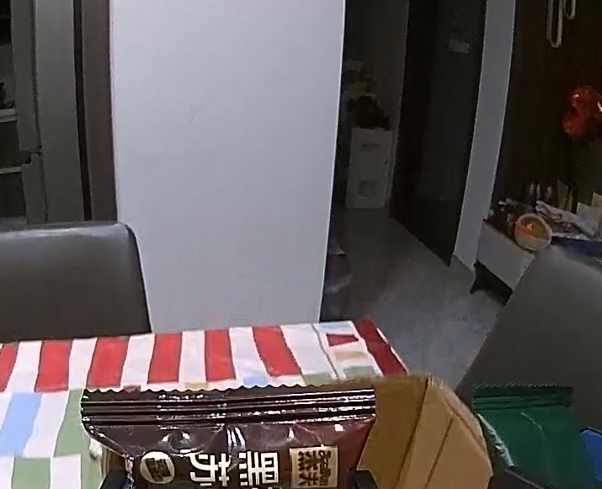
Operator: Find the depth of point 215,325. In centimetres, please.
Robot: About 154.9 centimetres from the camera.
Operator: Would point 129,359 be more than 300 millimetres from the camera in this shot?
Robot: Yes.
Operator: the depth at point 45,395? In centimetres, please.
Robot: The depth is 51.2 centimetres.
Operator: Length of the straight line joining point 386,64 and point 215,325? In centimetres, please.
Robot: Roughly 275.4 centimetres in a straight line.
